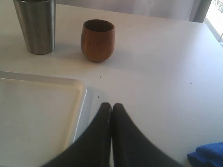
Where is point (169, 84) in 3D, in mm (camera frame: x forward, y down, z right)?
(400, 3, 118)

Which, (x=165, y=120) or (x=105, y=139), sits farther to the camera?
(x=165, y=120)

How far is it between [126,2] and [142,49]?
308 millimetres

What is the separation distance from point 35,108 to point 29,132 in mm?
46

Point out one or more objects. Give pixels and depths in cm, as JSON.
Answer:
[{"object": "blue cloth", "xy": [215, 158], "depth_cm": 24.8}]

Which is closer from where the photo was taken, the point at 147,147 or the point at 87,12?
the point at 147,147

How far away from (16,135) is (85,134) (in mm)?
236

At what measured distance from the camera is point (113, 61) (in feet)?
1.475

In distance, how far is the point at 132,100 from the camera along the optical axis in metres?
0.354

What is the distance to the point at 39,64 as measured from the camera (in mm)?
415

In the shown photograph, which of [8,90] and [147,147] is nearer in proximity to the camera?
[147,147]

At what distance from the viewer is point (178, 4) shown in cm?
72.0

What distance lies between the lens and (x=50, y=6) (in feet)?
1.224

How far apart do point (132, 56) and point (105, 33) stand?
116 millimetres

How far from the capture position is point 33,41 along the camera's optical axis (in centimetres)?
41.2

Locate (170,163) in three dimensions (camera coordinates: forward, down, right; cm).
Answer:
(6.4, 2.5, 1.9)

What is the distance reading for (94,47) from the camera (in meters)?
0.400

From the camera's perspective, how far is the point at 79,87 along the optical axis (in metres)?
0.363
